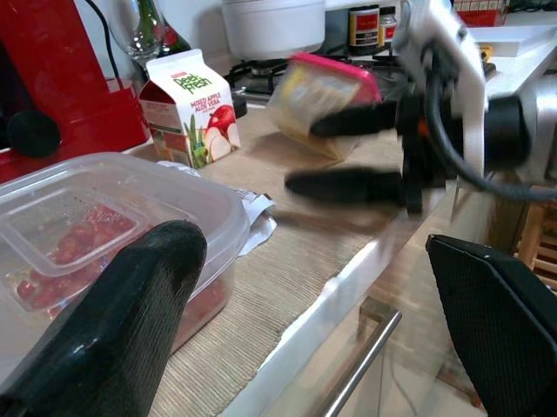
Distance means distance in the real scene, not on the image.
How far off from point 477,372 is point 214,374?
0.395 ft

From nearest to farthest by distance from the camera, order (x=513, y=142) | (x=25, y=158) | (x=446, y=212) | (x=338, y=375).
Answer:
(x=513, y=142), (x=338, y=375), (x=25, y=158), (x=446, y=212)

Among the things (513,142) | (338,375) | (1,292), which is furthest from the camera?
(338,375)

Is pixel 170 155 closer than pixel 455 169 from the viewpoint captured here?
No

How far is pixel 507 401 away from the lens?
0.220ft

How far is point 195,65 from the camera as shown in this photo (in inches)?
14.01

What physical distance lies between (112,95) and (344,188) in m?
0.317

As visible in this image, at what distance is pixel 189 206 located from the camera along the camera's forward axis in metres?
0.189

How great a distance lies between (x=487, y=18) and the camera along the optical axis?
2.844ft

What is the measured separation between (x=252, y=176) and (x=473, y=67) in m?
0.205

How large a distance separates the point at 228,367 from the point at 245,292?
0.048 m

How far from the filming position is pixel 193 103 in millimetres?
335

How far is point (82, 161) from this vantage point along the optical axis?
26.0 centimetres

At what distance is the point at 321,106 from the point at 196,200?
6.43 inches

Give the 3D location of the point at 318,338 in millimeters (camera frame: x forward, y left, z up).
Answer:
(205, -22, -74)

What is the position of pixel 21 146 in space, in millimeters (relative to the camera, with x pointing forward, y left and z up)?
(350, 258, 64)

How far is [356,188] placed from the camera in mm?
244

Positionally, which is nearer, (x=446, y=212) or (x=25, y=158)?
(x=25, y=158)

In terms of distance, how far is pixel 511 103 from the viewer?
7.76 inches

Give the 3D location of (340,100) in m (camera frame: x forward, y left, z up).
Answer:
(0.294, -0.050, 0.092)

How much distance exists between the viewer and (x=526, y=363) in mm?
63

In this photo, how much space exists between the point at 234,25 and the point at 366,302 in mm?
533
